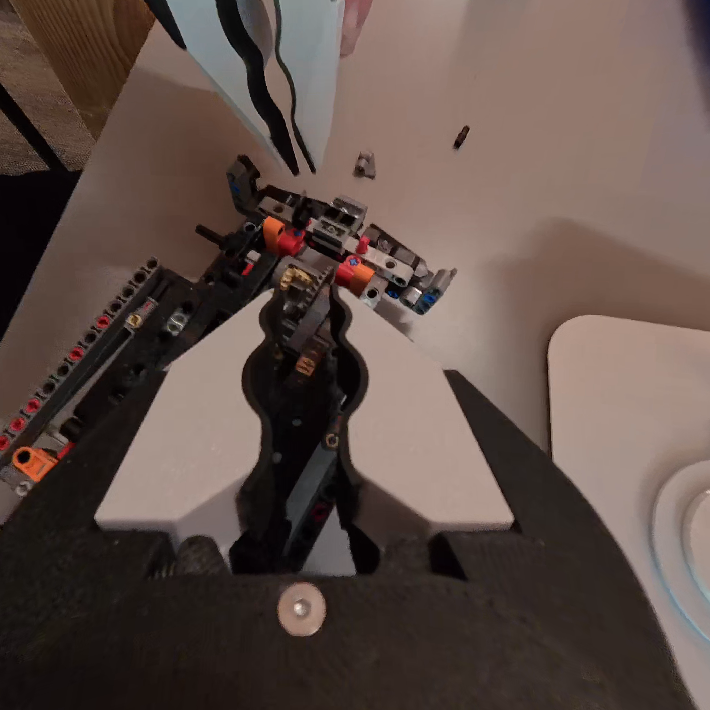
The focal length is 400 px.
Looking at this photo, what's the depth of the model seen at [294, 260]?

0.185 meters

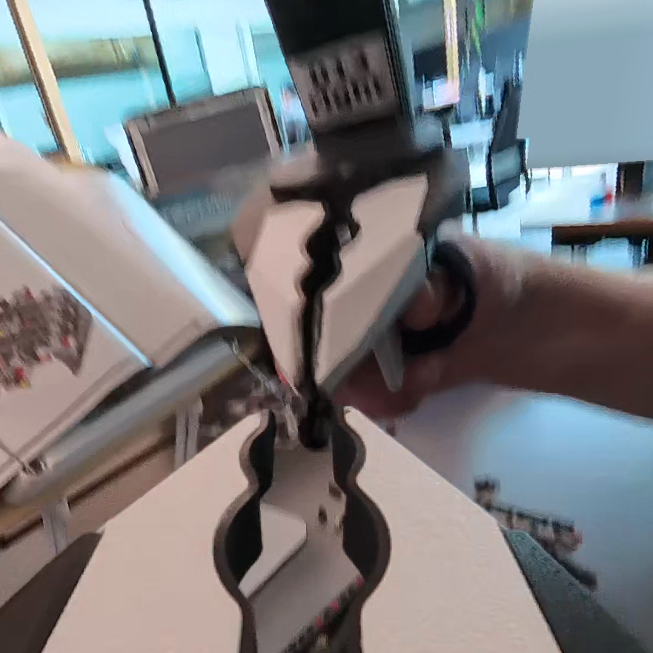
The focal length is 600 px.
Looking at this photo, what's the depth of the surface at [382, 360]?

0.212 meters

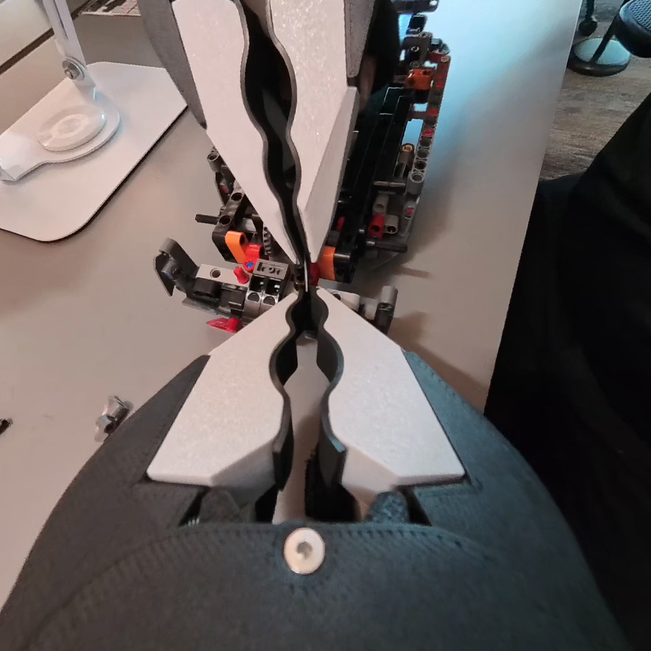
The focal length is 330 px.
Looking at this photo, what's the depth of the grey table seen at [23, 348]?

0.200 meters

